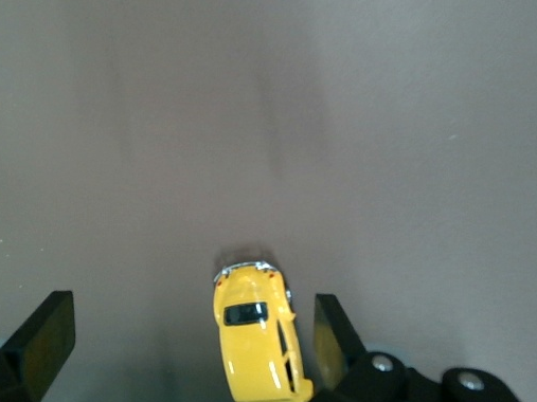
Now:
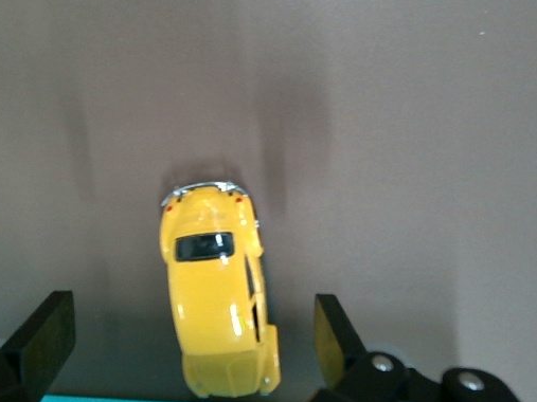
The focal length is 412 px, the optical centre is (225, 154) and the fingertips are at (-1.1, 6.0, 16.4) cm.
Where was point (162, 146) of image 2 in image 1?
[213, 234]
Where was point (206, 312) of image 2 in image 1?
[250, 368]
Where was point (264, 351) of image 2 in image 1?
[299, 400]
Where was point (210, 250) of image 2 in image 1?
[251, 316]
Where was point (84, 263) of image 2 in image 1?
[154, 329]
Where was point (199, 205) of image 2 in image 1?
[242, 281]
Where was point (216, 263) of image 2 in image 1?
[256, 327]
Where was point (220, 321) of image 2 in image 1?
[262, 375]
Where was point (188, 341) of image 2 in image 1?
[237, 391]
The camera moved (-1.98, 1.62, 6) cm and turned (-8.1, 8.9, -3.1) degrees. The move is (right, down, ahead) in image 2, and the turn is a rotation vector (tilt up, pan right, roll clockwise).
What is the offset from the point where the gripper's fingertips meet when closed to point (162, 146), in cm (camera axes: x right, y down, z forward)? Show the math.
Same point in image 1: (213, 234)
Lens distortion: small
Corrected for the turn = (213, 234) rotated by (8.1, -8.9, 3.1) degrees = (146, 173)
Shift in y = 173 - 146 = 27 px
Pixels from centre = 173 - 154 = 19 px
Depth = (focal length * move down - pixels from centre * move ahead) / shift = (412 * 1.62 - 19 * 6) / 27 = (667.44 - 114) / 27 = 553.44 / 27 = 20.5 cm
Right of the camera = (x - centre x) * depth / focal length = (162 - 225) * 20.5 / 412 = -3.1 cm
Down from the camera = (y - centre y) * depth / focal length = (146 - 154) * 20.5 / 412 = -0.4 cm
Offset = (right, down, depth) - fingertips = (-3.1, -0.4, 20.5) - (-1.1, 6.0, 16.4) = (-2.0, -6.4, 4.1) cm
Between the fingers? no
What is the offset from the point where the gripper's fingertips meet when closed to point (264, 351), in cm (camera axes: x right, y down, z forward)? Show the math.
Same point in image 1: (299, 400)
Lens distortion: small
Corrected for the turn = (299, 400) rotated by (8.1, -8.9, 3.1) degrees = (221, 326)
Shift in x = 221 - 264 = -43 px
Pixels from centre = 221 - 225 = -4 px
Depth = (focal length * move right - pixels from centre * move ahead) / shift = (412 * (-1.98) - (-4) * 6) / (-43) = (-815.76 - (-24)) / (-43) = -791.76 / (-43) = 18.4 cm
Right of the camera = (x - centre x) * depth / focal length = (264 - 225) * 18.4 / 412 = 1.7 cm
Down from the camera = (y - centre y) * depth / focal length = (351 - 154) * 18.4 / 412 = 8.8 cm
Offset = (right, down, depth) - fingertips = (1.7, 8.8, 18.4) - (-1.1, 6.0, 16.4) = (2.8, 2.8, 2.0) cm
Between the fingers? no
